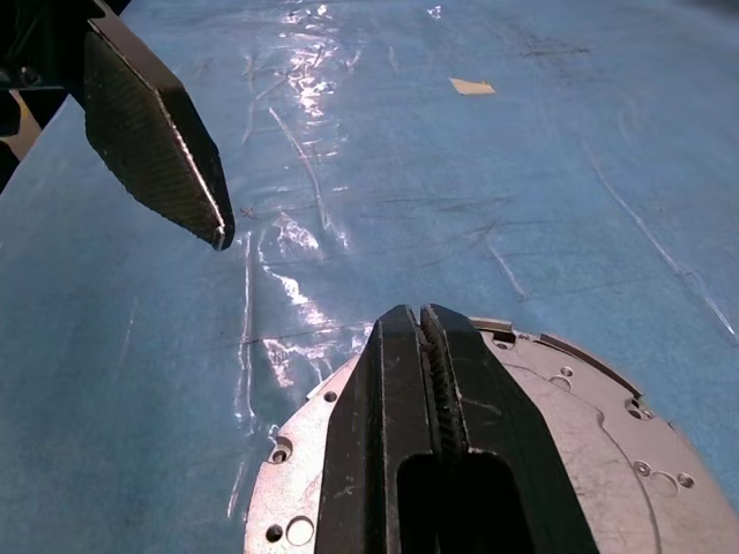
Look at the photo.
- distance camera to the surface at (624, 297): 0.176 m
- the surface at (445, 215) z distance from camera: 0.212 m
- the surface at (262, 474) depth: 0.095 m
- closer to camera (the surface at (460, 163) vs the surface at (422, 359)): the surface at (422, 359)
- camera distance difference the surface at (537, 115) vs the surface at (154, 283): 0.096 m
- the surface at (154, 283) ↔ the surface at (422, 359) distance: 0.143 m
